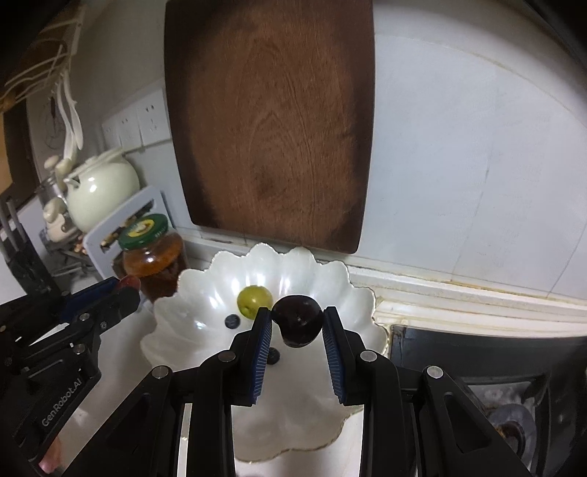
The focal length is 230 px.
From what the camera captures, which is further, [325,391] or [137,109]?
[137,109]

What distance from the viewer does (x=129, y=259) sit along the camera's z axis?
25.2 centimetres

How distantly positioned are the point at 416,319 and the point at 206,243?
0.382 meters

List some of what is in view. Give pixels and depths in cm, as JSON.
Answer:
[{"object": "dark plum", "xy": [297, 323], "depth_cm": 11.2}, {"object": "green fruit", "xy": [253, 301], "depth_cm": 28.4}]

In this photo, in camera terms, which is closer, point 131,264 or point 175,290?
point 131,264

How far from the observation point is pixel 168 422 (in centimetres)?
4.4

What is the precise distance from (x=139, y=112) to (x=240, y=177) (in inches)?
10.00

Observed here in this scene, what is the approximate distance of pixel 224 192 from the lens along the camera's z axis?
288mm

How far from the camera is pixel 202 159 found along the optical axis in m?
0.267

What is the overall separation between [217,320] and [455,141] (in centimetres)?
37.8

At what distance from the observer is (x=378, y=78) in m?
0.169

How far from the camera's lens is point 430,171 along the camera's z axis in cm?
21.1

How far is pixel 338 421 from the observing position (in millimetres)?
159

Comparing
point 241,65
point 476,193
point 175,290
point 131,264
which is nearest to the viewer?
point 241,65

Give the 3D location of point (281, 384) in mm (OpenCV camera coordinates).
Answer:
(-17, 153, 232)

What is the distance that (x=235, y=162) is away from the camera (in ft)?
0.837

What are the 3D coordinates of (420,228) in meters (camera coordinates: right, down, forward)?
(0.160, -0.031, 0.259)

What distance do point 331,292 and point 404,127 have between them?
228 mm
